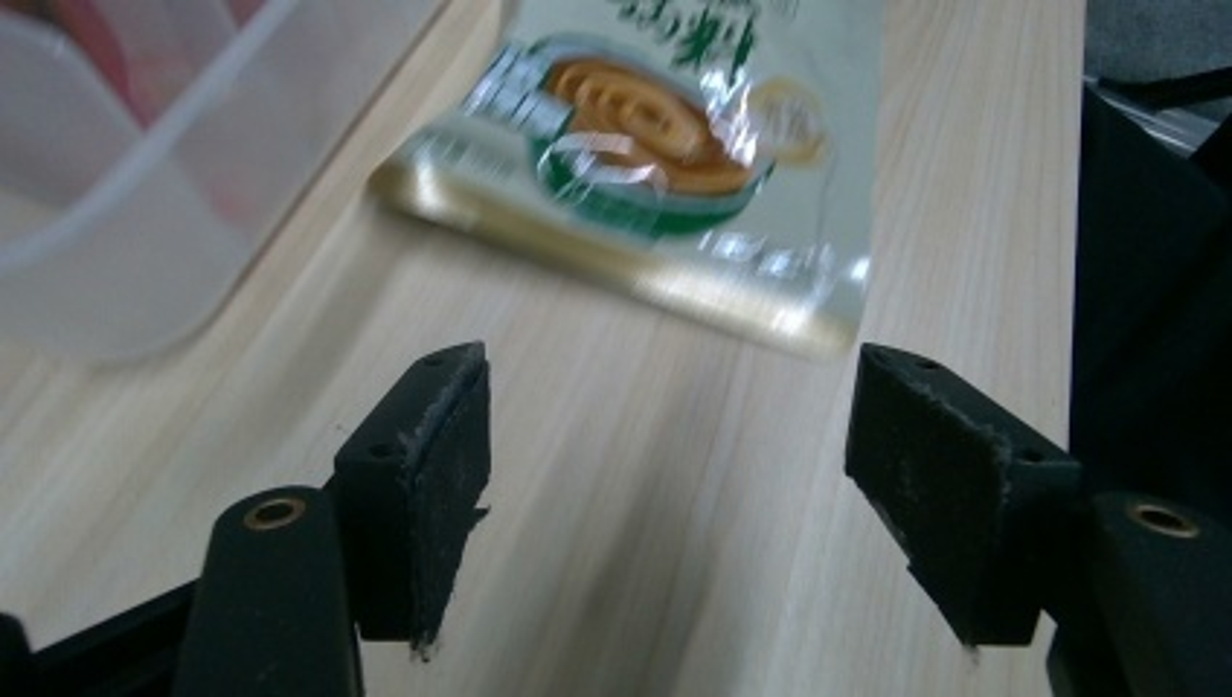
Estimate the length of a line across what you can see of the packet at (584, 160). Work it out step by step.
Real size ≈ 13.2 cm
Opposite edges: (398, 149), (871, 179)
Size in pixels = √((871 − 398)² + (179 − 149)²) = 474 px
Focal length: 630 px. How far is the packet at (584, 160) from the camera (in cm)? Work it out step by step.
Depth = focal length × real size ÷ size in pixels = 630 × 13.2 ÷ 474 = 17.5 cm
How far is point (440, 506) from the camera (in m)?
0.077
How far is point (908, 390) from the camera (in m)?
0.086
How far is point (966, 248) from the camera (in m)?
0.177
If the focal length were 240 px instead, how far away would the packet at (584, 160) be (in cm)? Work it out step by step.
Depth = focal length × real size ÷ size in pixels = 240 × 13.2 ÷ 474 = 6.7 cm
